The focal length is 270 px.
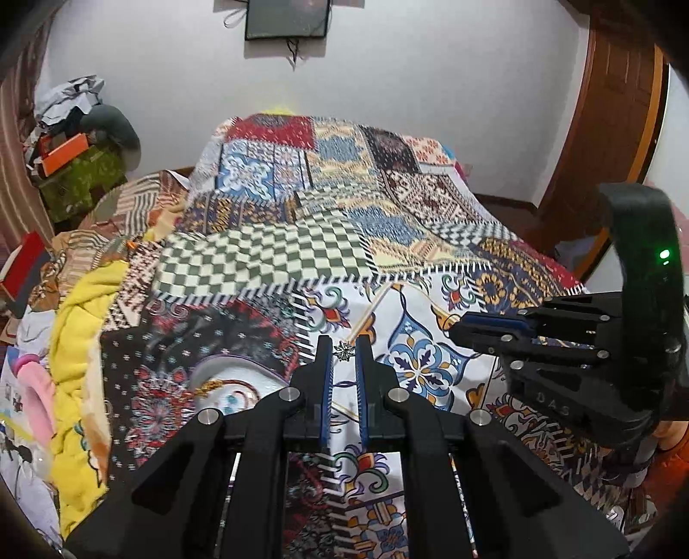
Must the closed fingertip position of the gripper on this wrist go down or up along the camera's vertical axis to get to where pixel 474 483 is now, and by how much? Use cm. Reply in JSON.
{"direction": "down", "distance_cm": 2.0}

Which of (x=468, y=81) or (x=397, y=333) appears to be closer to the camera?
(x=397, y=333)

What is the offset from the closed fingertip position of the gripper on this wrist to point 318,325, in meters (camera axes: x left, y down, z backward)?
(0.026, 0.011, -0.116)

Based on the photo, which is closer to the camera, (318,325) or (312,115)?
(318,325)

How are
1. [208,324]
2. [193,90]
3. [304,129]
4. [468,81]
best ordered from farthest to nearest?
[468,81] → [193,90] → [304,129] → [208,324]

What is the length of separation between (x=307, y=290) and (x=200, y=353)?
119 mm

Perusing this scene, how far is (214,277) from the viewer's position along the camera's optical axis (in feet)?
0.861

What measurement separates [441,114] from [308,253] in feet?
5.044

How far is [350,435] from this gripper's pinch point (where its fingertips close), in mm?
99

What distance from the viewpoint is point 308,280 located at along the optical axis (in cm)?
25.9

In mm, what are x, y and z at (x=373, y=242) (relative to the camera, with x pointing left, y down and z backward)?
(-35, -43, -325)

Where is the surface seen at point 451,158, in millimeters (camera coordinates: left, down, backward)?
(-349, -391, -760)

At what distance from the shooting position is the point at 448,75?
1.111 m

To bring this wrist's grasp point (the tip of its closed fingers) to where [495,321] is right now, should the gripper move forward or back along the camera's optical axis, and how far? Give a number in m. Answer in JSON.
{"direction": "forward", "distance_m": 0.030}

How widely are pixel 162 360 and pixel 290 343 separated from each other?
4.92 inches

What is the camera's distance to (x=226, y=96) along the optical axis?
3.437 feet

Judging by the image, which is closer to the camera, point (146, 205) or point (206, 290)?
point (206, 290)

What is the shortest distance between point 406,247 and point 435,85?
4.680ft

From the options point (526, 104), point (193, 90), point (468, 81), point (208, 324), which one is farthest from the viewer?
point (526, 104)

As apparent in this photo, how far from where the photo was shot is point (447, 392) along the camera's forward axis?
0.214 meters

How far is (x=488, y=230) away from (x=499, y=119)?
145.9cm

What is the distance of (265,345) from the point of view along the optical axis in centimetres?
22.6

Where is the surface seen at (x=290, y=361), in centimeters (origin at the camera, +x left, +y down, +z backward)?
(4.8, 7.4, -21.9)

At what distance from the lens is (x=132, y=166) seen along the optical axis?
3.736ft

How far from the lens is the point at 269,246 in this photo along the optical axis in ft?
0.984

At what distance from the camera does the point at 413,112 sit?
4.251 ft

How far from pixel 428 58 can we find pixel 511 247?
1.368m
